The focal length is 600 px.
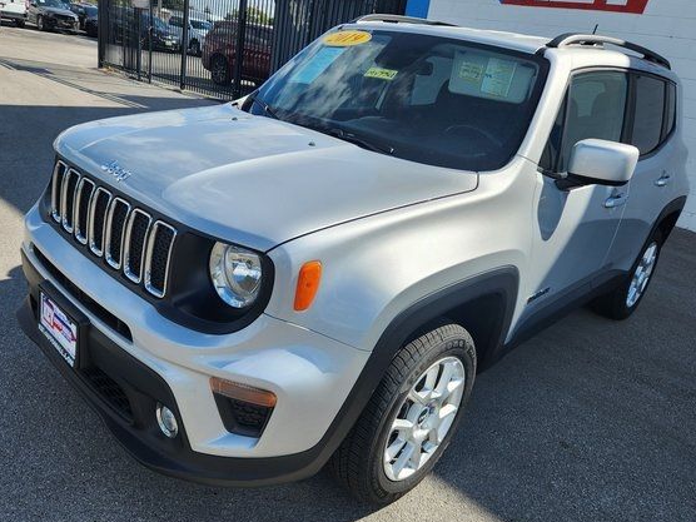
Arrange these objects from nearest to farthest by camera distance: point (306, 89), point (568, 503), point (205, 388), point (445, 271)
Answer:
point (205, 388), point (445, 271), point (568, 503), point (306, 89)

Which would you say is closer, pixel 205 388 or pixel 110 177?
pixel 205 388

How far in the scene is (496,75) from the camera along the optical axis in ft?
9.50

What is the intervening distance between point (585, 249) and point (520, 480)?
1262mm

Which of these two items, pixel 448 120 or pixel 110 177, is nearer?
pixel 110 177

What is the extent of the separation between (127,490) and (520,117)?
7.46ft

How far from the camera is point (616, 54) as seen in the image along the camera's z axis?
3.37 metres

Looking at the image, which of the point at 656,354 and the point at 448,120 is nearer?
the point at 448,120

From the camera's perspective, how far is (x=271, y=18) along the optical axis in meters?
12.8

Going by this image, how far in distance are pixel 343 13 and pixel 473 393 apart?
9.85 meters

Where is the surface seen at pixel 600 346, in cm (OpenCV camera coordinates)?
(177, 60, 426)

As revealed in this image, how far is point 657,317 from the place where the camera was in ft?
16.3

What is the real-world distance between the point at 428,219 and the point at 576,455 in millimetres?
1665

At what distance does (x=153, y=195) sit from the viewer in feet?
6.55

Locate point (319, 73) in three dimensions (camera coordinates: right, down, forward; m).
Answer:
(-0.15, -1.03, 3.30)

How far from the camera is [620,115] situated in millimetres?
3460

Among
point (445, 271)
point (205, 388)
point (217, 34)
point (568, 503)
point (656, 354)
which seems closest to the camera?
point (205, 388)

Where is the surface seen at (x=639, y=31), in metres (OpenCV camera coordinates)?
(3.94, -3.11, 8.24)

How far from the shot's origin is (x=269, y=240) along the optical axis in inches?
70.0

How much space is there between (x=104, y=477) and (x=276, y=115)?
1862 mm

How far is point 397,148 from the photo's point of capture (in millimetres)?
2666

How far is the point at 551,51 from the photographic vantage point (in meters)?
2.85

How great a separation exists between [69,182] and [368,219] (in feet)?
4.29
